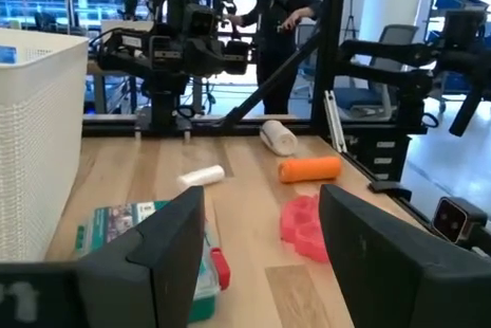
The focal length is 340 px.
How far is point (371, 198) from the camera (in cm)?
51.8
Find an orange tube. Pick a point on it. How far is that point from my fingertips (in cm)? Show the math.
Where the fingertips would meet: at (265, 200), depth ≈ 11.0 cm
Orange tube: at (319, 168), depth ≈ 58.0 cm
Ahead = object depth - fingertip depth = 58.0 - 11.0 = 47.0 cm
Right of the fingertips ≈ 13.6 cm
Down from the fingertips ≈ 2.9 cm
Straight-line distance = √(ahead² + right² + down²) = √(47.0² + 13.6² + 2.9²) = 49.0 cm
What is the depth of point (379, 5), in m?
3.945
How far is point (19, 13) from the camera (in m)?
3.849
